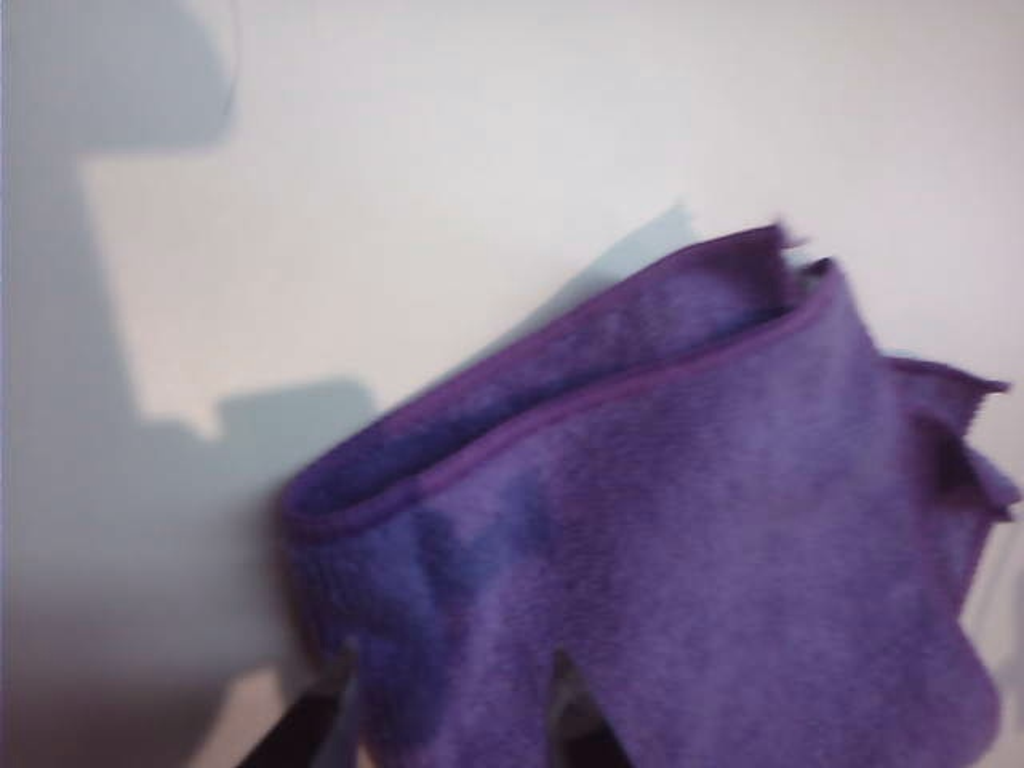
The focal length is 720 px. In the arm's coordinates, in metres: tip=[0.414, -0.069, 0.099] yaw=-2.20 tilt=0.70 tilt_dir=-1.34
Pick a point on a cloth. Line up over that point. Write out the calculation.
Cloth: at (674, 544)
Where the gripper would land: (365, 595)
Gap right in the picture ≈ 0.072 m
Gap up in the picture ≈ 0.003 m
Picture right, in the arm's axes = (cos(yaw), sin(yaw)) = (cos(-2.20), sin(-2.20)) = (-0.589, -0.808)
Picture up, in the arm's axes = (-sin(yaw), cos(yaw)) = (0.808, -0.589)
Move = gap right · picture right + gap up · picture up = 0.072 · (-0.589, -0.808) + 0.003 · (0.808, -0.589) = (-0.040, -0.060) m
Target = tip + move = (0.414, -0.069) + (-0.040, -0.060) = (0.374, -0.129) m
Distance to move = √((-0.040)² + (-0.060)²) = 0.072 m
Lined up before the move (within 0.02 m)? 0.072 ≥ 0.02, so no
